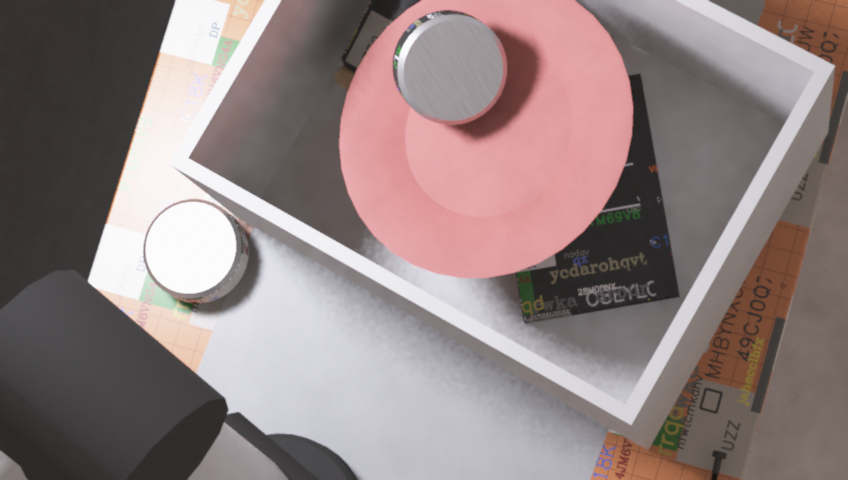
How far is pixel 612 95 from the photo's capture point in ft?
5.569

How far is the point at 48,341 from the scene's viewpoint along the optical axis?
1.197 m

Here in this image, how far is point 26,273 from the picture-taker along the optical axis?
7.845ft

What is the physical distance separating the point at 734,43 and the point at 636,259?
0.229 m

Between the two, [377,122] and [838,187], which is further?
[838,187]

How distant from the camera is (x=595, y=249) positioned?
1833mm

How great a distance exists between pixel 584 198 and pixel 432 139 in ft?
0.458

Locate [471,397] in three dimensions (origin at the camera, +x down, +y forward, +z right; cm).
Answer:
(13.0, 184.5, 3.9)

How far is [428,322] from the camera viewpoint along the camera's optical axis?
1806 millimetres

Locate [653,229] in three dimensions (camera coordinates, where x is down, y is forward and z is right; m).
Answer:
(-0.009, 1.828, 0.187)

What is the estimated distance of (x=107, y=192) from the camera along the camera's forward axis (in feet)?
8.437

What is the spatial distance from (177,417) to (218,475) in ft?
0.752

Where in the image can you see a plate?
(500, 158)

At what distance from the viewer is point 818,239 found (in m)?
2.477

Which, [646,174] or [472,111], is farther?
[646,174]

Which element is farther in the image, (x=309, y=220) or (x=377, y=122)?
(x=309, y=220)

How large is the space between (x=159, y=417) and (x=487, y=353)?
0.604m

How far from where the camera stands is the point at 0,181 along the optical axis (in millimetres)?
2256
